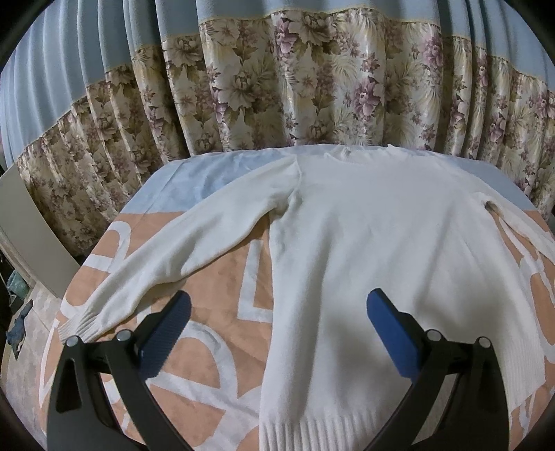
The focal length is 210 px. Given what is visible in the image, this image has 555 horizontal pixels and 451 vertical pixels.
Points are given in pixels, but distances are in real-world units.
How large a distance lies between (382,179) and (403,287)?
21.9 centimetres

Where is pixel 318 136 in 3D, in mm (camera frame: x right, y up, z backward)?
(138, 312, -677)

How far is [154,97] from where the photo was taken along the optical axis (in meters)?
0.520

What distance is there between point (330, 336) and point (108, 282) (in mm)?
289

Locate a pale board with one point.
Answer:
(27, 222)

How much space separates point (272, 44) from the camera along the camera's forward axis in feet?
1.566

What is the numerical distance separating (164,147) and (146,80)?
0.264 metres

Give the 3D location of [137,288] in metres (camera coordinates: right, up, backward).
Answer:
(-0.179, -0.077, -0.221)

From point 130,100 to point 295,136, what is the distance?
0.666 metres

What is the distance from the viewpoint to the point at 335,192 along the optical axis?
325 mm

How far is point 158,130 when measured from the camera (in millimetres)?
600

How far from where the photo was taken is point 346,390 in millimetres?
129

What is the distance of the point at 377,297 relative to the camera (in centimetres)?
10.0

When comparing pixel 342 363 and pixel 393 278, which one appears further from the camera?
pixel 393 278

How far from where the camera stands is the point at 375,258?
223mm

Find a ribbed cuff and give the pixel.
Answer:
[79, 323]

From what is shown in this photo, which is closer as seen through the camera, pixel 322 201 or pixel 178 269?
pixel 178 269

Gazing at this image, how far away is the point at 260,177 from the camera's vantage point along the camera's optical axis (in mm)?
378

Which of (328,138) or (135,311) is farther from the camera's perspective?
(328,138)

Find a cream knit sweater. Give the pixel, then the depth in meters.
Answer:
[363,243], 0.243 meters
